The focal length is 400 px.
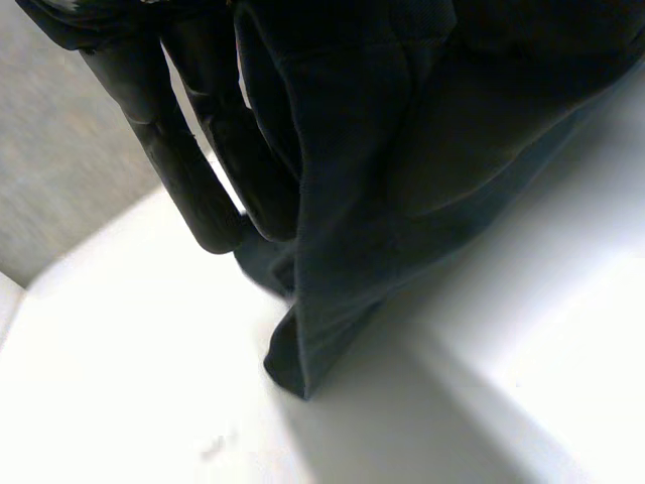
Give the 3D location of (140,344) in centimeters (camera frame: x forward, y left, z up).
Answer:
(37.6, 17.5, -9.5)

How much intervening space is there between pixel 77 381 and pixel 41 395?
0.047 meters

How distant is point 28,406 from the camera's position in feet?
1.263

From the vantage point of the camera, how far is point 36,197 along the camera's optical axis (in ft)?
2.071

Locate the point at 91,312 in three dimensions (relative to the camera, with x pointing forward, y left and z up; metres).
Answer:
(0.478, 0.283, -0.081)

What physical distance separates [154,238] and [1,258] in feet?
1.014

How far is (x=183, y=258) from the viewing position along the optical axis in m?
0.466

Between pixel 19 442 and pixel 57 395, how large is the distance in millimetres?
44

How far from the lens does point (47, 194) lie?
63.6cm

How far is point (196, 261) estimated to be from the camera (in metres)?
0.444

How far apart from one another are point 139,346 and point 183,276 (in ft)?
0.290

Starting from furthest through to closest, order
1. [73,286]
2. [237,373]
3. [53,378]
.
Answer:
[73,286], [53,378], [237,373]

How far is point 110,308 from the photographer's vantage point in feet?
1.519

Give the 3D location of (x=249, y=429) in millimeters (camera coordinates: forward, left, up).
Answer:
(243, 46, -114)

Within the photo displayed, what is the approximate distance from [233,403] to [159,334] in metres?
0.146

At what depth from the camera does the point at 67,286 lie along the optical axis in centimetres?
57.4

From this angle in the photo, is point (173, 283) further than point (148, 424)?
Yes

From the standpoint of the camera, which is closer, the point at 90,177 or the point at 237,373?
the point at 237,373

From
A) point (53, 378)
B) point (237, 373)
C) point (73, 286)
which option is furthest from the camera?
point (73, 286)

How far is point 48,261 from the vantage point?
0.674 meters

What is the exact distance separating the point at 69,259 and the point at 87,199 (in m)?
0.105

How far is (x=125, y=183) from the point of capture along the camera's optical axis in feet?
2.229

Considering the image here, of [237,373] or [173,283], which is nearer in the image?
[237,373]
